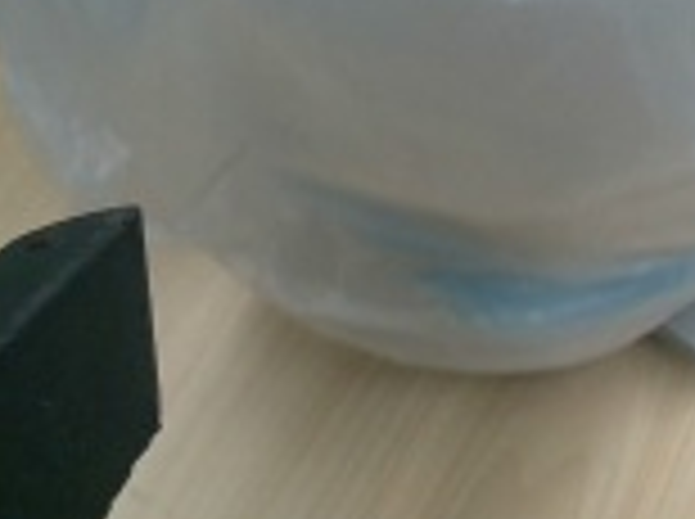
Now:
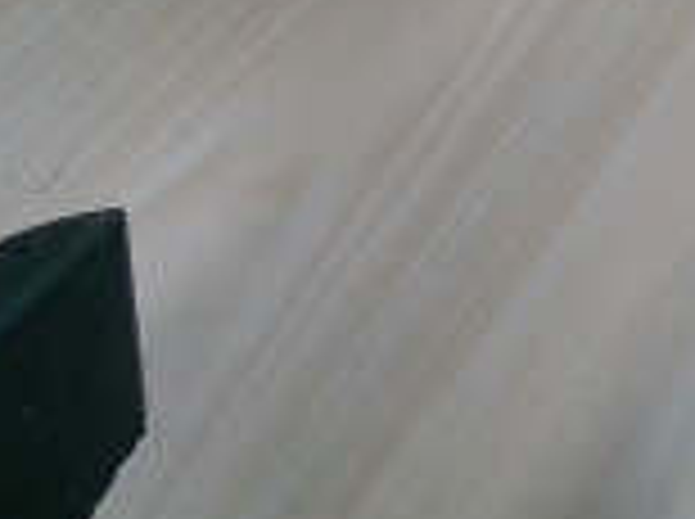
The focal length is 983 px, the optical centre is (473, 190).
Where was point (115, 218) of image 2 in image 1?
on the gripper
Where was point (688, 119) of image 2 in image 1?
out of view
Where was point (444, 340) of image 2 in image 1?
out of view
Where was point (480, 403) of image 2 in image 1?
out of view
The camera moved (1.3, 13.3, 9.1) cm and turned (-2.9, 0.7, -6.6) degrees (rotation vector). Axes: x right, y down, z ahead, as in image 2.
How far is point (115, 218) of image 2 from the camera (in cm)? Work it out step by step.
Match in image 1: it moves with the camera, so can't triangulate
Estimated depth ~ 9.3 cm
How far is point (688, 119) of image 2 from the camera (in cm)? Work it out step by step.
Match in image 1: out of view, so can't triangulate
Estimated depth ~ 21.3 cm
